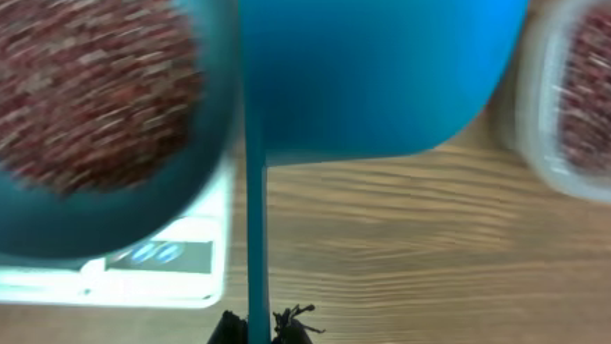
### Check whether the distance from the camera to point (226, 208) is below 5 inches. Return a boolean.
false

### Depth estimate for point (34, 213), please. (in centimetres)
Around 20.4 centimetres.

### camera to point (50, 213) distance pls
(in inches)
Point (50, 213) sits about 8.1 inches away.

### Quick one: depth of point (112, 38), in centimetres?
Approximately 21.5 centimetres.

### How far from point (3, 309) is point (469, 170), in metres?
About 0.316 metres.

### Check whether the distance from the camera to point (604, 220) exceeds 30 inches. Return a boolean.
false

